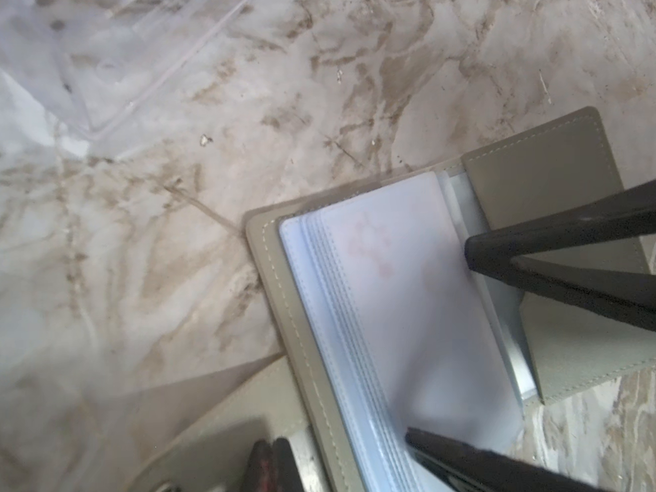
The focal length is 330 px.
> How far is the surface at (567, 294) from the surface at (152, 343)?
139 millimeters
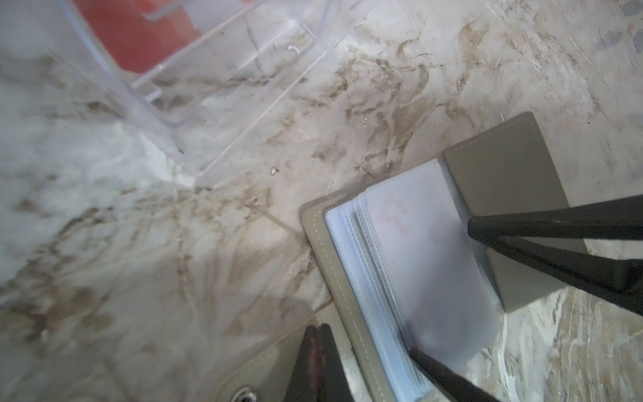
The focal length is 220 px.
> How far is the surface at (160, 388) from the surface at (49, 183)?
75 millimeters
